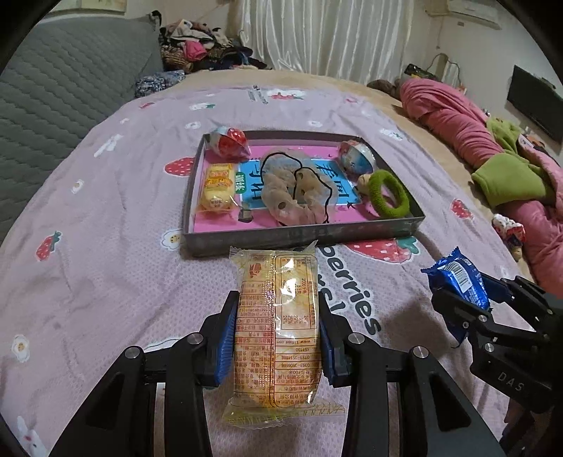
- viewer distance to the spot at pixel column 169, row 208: 10.0 inches
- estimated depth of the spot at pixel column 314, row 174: 9.5 inches
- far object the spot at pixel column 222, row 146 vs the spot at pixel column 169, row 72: the spot at pixel column 169, row 72
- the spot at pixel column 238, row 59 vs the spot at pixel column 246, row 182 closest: the spot at pixel column 246, row 182
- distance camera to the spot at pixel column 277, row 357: 3.3 inches
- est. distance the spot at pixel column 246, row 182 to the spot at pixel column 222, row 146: 2.9 inches
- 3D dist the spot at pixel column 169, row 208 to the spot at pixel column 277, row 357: 9.5 inches
